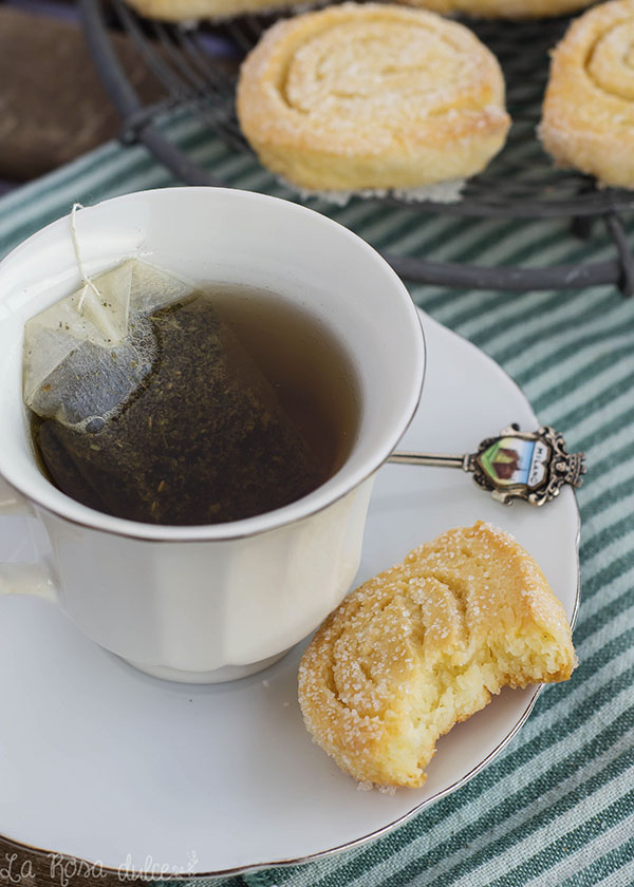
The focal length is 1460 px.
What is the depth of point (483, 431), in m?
0.309
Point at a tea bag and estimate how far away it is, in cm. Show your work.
Position in the image: (157, 406)
Opposite edges: (35, 317), (291, 501)
Size in the image = sqrt((291 - 35)**2 + (501 - 317)**2) = 315 px
Actual size ~ 5.9 cm
Distance = focal length * actual size / size in the image = 1460 * 5.9 / 315 = 27.3 cm
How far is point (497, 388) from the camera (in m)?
0.314
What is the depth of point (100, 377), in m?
0.279
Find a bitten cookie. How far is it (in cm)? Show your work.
Position in the image: (430, 650)
Opposite edges: (316, 739), (538, 566)
Size in the image = sqrt((538 - 316)**2 + (739 - 566)**2) = 281 px
Actual size ~ 5.0 cm
Distance = focal length * actual size / size in the image = 1460 * 5.0 / 281 = 26.0 cm
